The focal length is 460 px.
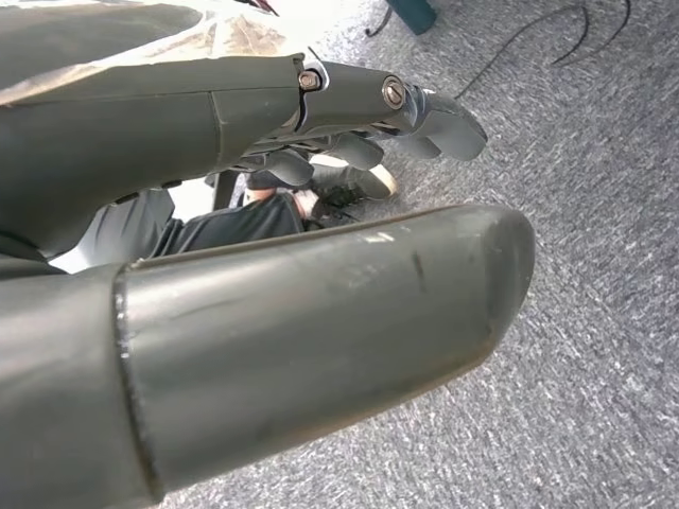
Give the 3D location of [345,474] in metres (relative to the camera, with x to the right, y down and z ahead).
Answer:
(0.010, 0.368, 0.763)

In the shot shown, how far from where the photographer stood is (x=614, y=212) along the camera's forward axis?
2.145 feet

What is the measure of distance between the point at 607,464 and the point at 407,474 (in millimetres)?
282

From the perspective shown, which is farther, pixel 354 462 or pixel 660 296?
pixel 354 462

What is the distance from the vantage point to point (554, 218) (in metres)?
0.713

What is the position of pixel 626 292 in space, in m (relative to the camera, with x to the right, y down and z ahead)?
(0.387, 0.051, 0.600)

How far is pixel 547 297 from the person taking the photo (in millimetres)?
667

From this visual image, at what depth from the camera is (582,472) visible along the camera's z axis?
54.7 centimetres

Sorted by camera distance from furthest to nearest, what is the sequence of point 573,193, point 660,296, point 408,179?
point 408,179, point 573,193, point 660,296

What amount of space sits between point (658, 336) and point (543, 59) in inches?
22.25

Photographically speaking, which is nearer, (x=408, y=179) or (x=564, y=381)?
(x=564, y=381)

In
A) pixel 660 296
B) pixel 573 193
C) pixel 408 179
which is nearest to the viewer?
pixel 660 296

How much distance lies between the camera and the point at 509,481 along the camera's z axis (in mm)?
596

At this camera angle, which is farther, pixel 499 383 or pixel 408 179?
pixel 408 179

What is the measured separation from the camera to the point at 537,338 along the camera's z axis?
2.140ft

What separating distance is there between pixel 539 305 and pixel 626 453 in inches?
8.65

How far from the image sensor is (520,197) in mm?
769

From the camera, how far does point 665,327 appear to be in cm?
55.4

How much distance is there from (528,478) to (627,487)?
0.114 metres

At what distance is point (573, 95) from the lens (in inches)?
30.77

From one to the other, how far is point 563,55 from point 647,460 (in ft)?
2.265

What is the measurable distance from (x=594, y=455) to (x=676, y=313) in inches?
8.04

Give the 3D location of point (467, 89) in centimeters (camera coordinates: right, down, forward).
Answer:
(27.1, -34.9, 96.4)
